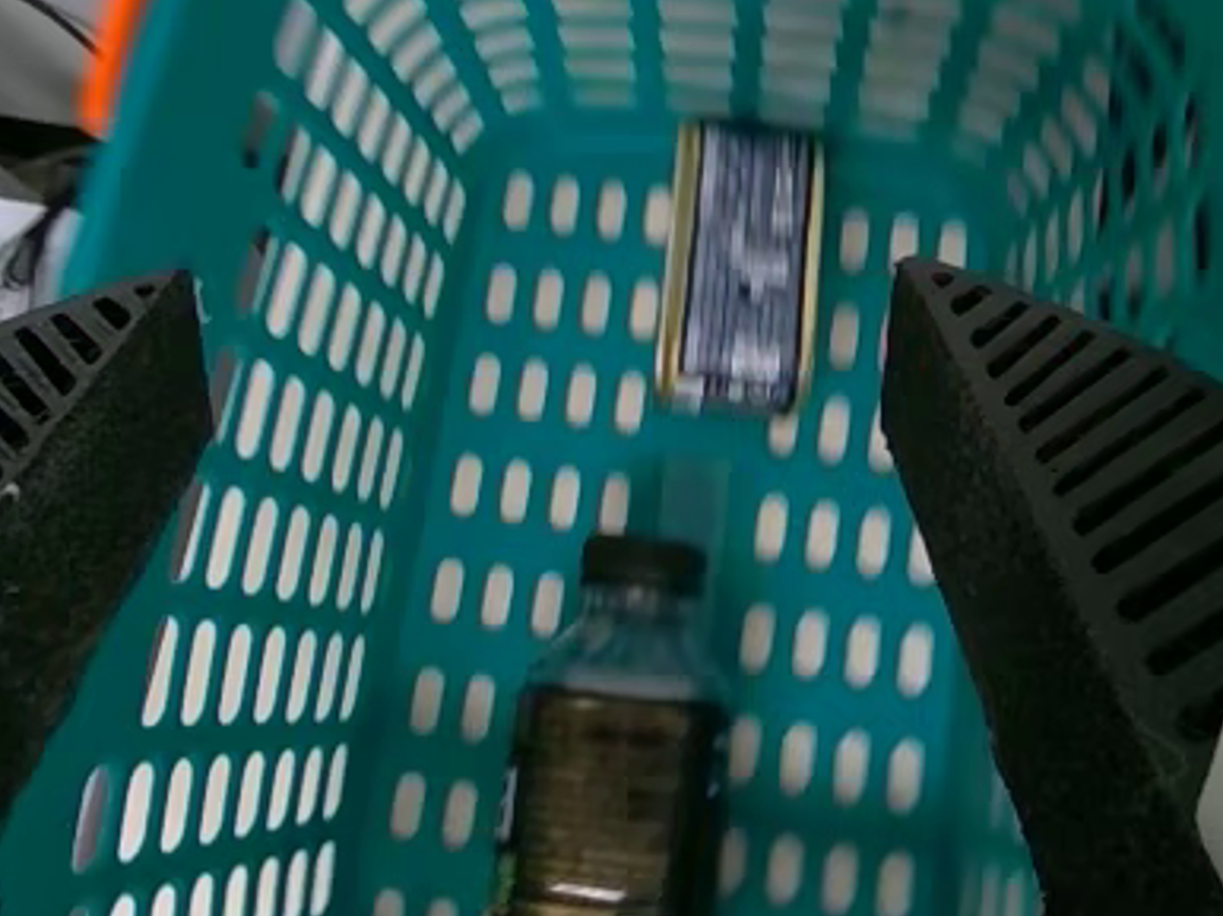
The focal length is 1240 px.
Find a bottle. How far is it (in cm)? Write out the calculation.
Location: (609, 825)
Edge pixels: (503, 801), (721, 822)
Apparent size = √((721 − 503)² + (822 − 801)²) = 219 px
Real size ≈ 6.0 cm
Depth = focal length × real size / apparent size = 1240 × 6.0 / 219 = 34.0 cm
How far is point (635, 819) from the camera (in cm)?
31.8
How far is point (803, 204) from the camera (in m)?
0.43
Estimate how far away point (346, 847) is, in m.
0.40
